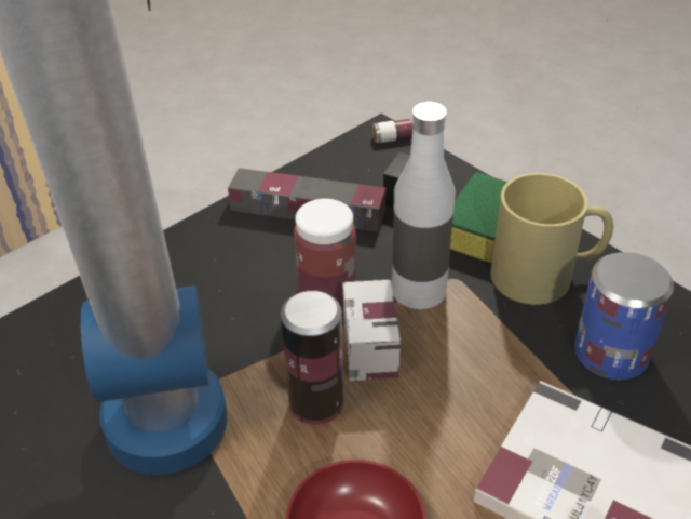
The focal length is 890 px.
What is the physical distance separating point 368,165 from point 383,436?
42.4cm

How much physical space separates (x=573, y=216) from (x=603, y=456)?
0.893 feet

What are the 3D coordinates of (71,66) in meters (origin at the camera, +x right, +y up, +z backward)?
(-0.152, 0.107, -0.490)

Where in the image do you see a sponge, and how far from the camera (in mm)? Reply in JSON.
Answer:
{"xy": [477, 216], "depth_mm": 1006}

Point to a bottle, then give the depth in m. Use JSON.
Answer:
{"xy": [423, 215], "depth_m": 0.866}

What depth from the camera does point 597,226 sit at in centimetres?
209.1

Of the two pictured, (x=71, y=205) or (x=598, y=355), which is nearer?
(x=71, y=205)

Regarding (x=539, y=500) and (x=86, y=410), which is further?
(x=86, y=410)

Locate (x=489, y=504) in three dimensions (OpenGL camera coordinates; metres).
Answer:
(0.125, -0.212, -0.770)

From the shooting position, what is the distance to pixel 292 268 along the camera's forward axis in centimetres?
100.5

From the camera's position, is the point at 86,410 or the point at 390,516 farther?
the point at 86,410

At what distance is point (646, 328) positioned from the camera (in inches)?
32.53

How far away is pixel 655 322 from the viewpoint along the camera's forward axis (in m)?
0.828

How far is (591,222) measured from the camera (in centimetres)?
210.2

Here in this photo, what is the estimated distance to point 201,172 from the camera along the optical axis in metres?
2.268

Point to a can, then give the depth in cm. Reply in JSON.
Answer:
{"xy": [623, 315], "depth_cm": 81.6}

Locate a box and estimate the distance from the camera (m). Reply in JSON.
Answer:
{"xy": [370, 330], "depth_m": 0.856}

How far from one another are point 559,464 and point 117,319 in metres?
0.403

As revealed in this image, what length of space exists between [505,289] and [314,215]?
227 mm

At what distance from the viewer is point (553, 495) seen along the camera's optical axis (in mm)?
762

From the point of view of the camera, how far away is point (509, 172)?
7.379 feet
